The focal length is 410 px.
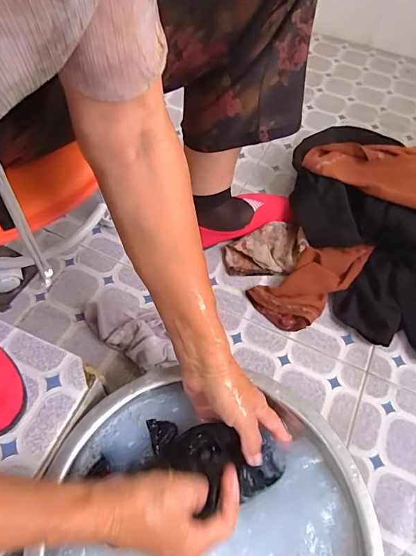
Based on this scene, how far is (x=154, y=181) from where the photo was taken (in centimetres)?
36.0

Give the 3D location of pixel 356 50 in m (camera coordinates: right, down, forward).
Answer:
(0.384, -0.589, 1.056)

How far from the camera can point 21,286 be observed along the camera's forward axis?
0.647 m

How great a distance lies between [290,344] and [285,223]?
20.7 centimetres

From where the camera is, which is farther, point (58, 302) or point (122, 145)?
point (58, 302)

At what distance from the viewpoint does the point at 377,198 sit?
0.657 meters

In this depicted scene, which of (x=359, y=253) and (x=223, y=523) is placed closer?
(x=223, y=523)

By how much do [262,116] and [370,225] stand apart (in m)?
0.275

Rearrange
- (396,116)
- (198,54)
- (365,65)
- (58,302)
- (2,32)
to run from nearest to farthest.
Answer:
(2,32), (198,54), (58,302), (396,116), (365,65)

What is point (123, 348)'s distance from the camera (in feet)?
1.935

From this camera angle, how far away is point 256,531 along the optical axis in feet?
1.392

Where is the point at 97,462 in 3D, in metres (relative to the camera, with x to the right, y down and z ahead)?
(-0.117, 0.195, 0.438)

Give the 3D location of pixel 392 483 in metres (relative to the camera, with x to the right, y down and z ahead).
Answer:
(0.227, 0.253, 0.516)

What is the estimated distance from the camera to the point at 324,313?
0.644 metres

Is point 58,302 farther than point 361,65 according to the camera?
No

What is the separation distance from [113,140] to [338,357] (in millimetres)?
446

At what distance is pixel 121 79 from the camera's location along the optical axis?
0.288m

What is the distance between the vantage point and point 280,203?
707mm

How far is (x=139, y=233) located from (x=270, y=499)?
1.011ft

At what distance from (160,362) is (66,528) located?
283 mm

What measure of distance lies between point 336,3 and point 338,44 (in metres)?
0.095

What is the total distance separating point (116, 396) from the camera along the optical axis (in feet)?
1.520

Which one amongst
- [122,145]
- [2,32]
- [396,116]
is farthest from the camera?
[396,116]
